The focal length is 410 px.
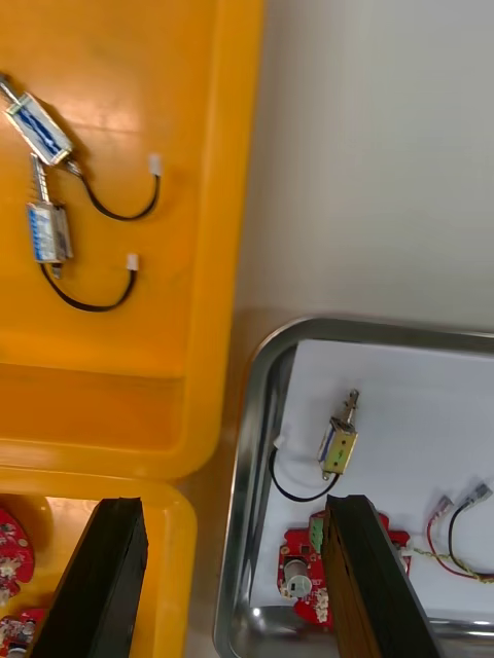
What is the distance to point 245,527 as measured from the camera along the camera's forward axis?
25.3 cm

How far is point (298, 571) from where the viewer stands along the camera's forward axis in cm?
26.7

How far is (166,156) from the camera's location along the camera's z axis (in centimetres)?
20.6

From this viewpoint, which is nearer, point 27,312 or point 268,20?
point 268,20

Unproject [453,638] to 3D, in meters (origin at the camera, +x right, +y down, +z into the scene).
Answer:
(0.160, 0.237, 0.297)

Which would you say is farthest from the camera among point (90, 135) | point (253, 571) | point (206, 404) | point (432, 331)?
point (253, 571)

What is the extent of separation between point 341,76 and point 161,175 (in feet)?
0.337

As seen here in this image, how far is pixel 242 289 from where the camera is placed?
22.7 centimetres

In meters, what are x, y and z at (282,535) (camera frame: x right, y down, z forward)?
(0.031, 0.147, 0.273)

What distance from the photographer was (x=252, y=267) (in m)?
0.224

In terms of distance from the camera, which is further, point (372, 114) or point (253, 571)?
point (253, 571)

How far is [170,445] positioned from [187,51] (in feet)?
0.613

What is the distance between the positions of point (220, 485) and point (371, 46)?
0.263 metres

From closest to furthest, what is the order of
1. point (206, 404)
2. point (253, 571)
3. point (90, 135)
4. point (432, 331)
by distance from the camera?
point (206, 404), point (90, 135), point (432, 331), point (253, 571)

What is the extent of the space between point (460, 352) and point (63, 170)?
0.789ft

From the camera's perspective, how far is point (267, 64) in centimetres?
19.8

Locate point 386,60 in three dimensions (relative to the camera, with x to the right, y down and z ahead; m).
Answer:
(0.074, -0.129, 0.198)

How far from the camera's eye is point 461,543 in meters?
0.281

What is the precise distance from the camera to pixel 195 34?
7.52 inches

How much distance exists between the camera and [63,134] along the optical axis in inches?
7.40

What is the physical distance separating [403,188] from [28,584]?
13.82 inches

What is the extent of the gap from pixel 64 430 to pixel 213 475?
0.361 feet

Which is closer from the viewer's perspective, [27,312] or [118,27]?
[118,27]
